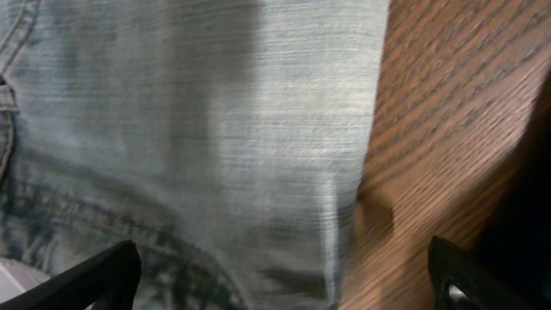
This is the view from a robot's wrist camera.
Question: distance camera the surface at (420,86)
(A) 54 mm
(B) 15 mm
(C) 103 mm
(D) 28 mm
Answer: C

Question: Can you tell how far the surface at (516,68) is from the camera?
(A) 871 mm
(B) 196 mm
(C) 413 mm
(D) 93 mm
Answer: D

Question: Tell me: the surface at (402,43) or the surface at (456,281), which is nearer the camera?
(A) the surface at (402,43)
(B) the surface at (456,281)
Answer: B

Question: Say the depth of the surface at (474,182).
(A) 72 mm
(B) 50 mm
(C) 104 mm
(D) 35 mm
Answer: C

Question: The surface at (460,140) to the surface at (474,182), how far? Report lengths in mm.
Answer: 17 mm

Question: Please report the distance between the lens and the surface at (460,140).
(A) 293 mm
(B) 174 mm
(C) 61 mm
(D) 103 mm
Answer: D

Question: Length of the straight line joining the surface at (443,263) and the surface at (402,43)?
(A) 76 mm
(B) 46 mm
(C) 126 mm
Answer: A

